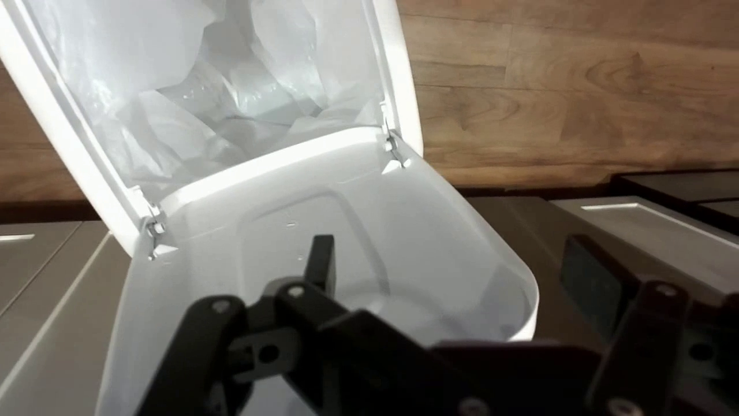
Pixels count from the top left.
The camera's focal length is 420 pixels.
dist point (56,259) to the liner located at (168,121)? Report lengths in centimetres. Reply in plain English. A straight line from point (56,259) to the liner located at (168,121) would be 33.4 cm long.
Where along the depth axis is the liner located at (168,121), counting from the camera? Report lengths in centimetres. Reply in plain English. Measured from the camera, the liner located at (168,121) is 53.2 cm away.
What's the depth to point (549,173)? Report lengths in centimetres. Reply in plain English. The distance from the camera to point (549,173) is 123.1 cm.
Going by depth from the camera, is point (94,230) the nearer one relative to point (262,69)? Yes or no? No.
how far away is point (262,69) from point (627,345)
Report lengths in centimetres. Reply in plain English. The straight-line distance between point (627,345) and point (262,69) is 62.2 cm.
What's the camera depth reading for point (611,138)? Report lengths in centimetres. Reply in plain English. The distance between the lens and point (611,138) is 124.8 cm.
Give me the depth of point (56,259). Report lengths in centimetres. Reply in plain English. Seen from the camera, point (56,259) lies at a depth of 66.8 cm.
